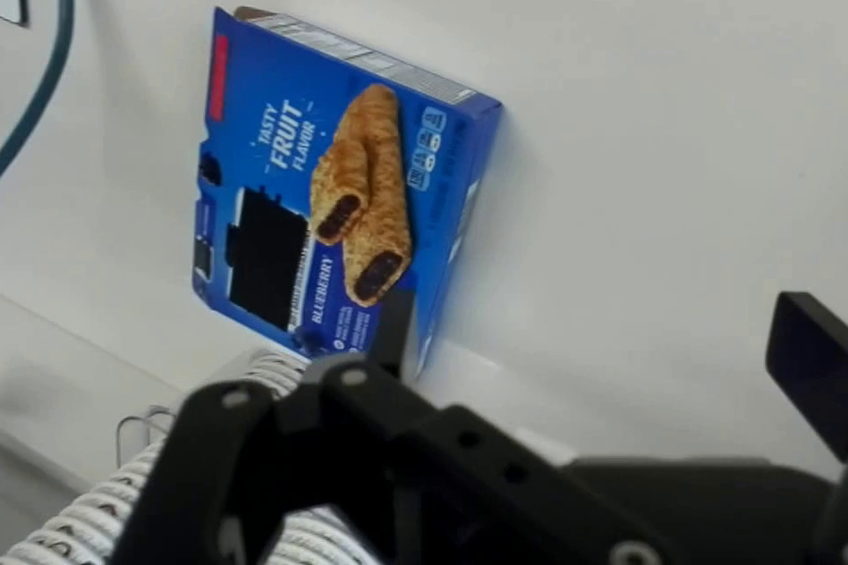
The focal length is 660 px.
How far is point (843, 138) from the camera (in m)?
0.297
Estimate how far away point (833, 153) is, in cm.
30.1
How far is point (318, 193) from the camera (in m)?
0.355
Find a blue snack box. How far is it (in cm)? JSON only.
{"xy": [338, 189], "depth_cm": 34.2}
